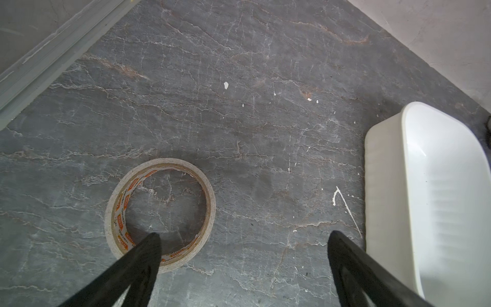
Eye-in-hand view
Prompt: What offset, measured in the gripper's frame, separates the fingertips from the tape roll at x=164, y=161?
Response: To get to the tape roll at x=164, y=161: 3.0 in left, 0.2 in up and 3.1 in forward.

